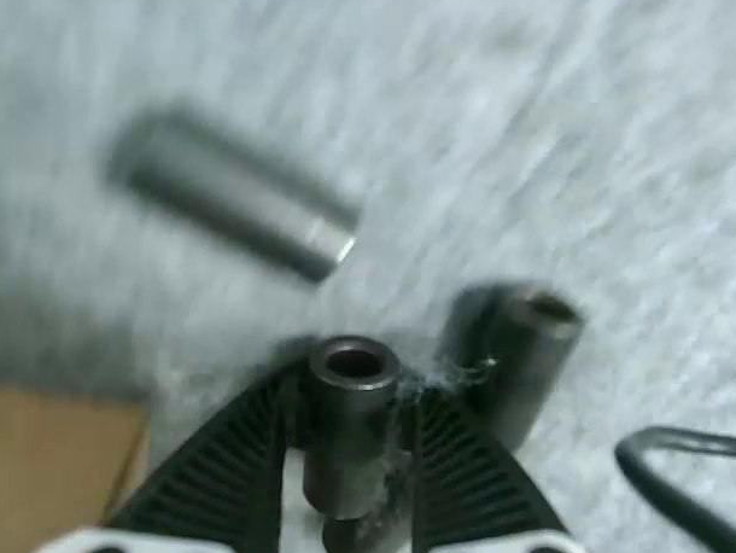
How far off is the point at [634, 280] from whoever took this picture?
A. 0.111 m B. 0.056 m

A

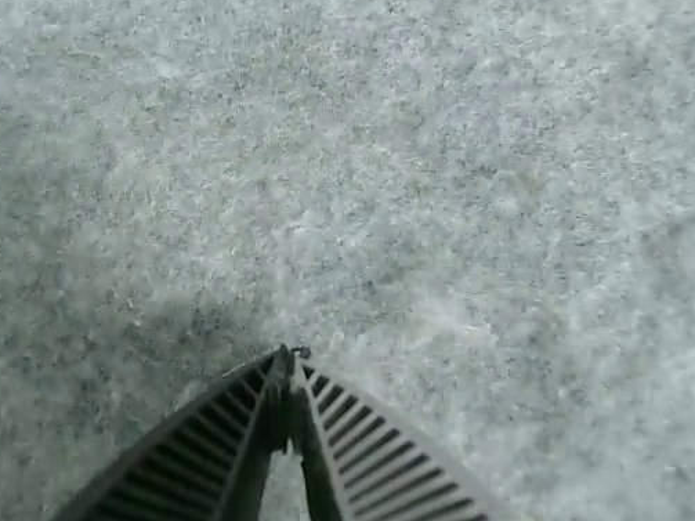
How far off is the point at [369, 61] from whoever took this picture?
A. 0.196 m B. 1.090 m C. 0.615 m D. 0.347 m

A

